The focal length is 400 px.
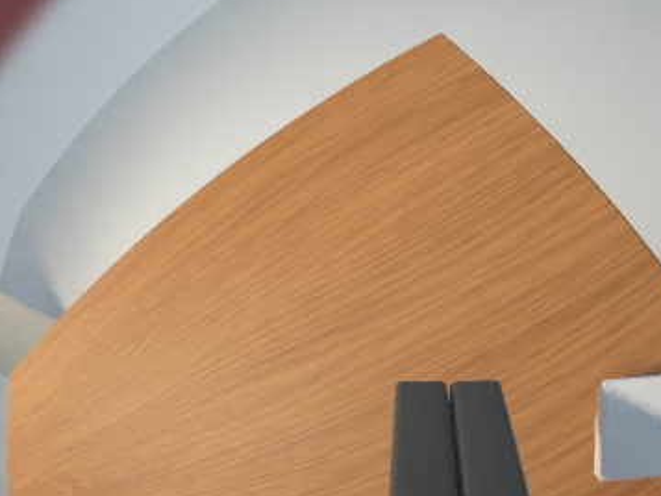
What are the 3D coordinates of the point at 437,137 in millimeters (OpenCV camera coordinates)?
(58, -61, 207)

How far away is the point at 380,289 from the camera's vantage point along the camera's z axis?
183mm

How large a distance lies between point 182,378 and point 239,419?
59mm

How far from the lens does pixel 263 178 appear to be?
27.4cm

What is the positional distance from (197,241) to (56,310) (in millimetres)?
2382

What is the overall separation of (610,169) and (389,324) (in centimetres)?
82.3

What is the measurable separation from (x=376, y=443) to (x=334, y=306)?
0.227 feet

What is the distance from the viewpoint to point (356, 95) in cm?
26.5

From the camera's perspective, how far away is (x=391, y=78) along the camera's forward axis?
254 millimetres

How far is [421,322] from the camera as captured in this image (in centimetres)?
16.4

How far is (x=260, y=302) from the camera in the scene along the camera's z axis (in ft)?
0.727

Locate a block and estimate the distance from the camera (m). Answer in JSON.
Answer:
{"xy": [647, 426], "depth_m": 0.077}

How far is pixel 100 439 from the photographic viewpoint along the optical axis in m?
0.257

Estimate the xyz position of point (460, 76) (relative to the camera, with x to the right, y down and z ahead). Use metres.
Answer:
(0.077, -0.107, 0.221)

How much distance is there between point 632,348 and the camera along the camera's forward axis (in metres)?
0.111
